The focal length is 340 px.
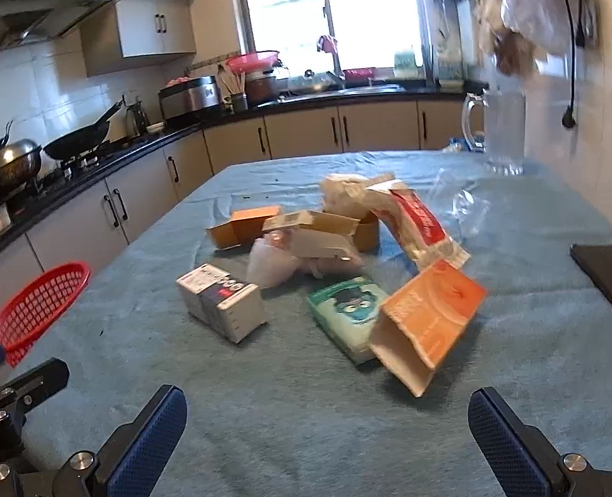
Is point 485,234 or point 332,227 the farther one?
point 485,234

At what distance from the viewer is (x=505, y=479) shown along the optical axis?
66 mm

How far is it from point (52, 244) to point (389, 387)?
1.064 metres

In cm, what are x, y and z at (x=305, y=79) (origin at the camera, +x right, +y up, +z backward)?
(-1.5, 108.0, -197.9)

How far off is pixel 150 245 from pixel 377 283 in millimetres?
330

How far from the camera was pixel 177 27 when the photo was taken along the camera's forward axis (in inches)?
67.96

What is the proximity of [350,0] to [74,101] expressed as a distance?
168.5 centimetres

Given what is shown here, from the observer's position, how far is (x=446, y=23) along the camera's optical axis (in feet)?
4.890

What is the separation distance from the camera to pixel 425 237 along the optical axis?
11.47 inches

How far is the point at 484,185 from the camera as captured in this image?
19.01 inches

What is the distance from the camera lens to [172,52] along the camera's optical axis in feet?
5.673

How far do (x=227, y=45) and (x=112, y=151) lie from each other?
3.720ft

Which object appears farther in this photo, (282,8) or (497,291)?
(282,8)

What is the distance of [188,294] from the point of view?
0.278 m

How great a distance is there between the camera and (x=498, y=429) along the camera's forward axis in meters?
0.075

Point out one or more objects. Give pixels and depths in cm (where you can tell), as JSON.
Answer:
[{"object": "clear glass jug", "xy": [502, 134]}, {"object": "table", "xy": [333, 461], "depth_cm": 15.3}, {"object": "open orange carton", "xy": [425, 325], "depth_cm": 18.5}, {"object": "green packet", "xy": [349, 314], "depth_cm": 23.3}]

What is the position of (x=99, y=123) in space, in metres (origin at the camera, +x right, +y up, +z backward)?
(-0.818, 0.519, -1.102)

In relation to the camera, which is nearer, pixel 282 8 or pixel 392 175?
pixel 392 175
